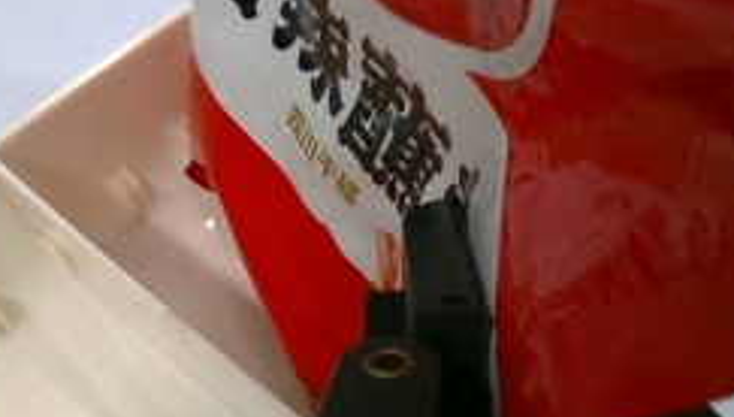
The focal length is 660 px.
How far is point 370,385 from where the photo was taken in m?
0.07

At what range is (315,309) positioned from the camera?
0.14m

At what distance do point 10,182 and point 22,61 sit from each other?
0.10 metres

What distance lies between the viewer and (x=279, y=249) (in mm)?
143

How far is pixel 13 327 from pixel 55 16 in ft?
0.41

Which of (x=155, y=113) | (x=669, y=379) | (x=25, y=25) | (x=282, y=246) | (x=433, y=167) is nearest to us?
(x=669, y=379)

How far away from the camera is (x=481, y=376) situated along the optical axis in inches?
2.98

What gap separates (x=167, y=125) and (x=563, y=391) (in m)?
0.16

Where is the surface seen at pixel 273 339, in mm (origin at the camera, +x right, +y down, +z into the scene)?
(-26, 37, 186)

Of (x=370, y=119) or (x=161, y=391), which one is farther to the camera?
(x=161, y=391)

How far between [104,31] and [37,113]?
0.10 meters

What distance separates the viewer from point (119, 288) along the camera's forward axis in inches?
7.17

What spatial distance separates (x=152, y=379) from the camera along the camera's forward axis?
18.0 cm

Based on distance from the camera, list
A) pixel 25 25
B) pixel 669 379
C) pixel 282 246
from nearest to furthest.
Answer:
pixel 669 379
pixel 282 246
pixel 25 25

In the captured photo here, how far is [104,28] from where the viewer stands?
248 mm

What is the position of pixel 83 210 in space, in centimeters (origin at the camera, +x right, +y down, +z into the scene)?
(-8.0, 0.0, 19.0)

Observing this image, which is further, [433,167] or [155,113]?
[155,113]

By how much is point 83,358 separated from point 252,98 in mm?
95

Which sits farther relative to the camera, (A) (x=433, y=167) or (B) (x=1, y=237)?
(B) (x=1, y=237)

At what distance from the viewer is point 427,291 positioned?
7.9 centimetres

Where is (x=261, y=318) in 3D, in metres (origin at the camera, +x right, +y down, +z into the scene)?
(-0.030, 0.032, 0.190)

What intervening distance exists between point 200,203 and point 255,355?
0.05 meters

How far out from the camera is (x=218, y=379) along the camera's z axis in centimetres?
17.2
